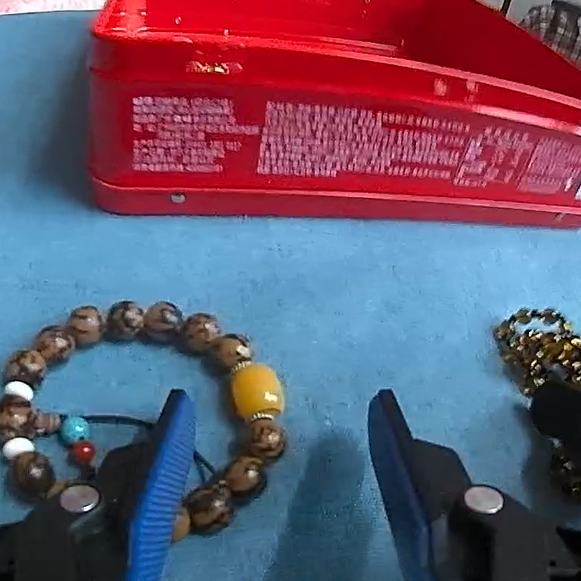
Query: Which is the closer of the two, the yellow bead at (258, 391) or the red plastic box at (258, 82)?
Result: yellow bead
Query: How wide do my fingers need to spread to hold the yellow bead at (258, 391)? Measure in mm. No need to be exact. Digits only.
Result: 13
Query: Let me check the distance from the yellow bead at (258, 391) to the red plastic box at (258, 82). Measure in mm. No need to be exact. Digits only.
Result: 93
